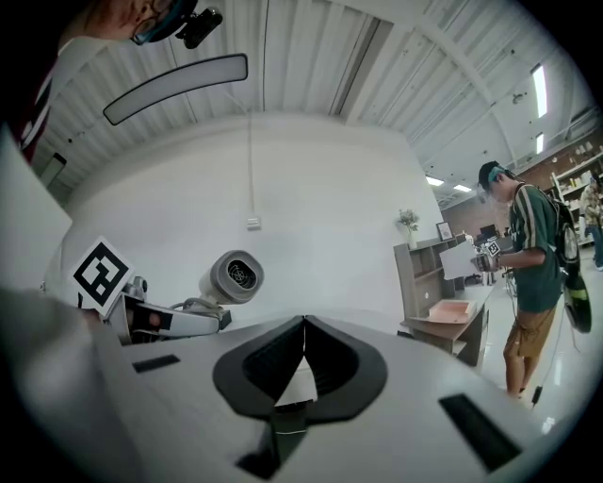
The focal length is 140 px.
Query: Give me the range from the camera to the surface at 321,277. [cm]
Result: 88.2 centimeters
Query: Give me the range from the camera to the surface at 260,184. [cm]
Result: 95.3 centimeters
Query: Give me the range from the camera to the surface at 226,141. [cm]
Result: 99.7 centimeters
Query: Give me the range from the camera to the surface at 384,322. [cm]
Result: 88.8 centimeters
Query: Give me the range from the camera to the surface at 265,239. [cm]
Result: 87.8 centimeters
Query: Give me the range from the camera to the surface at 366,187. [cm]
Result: 110.5 centimeters
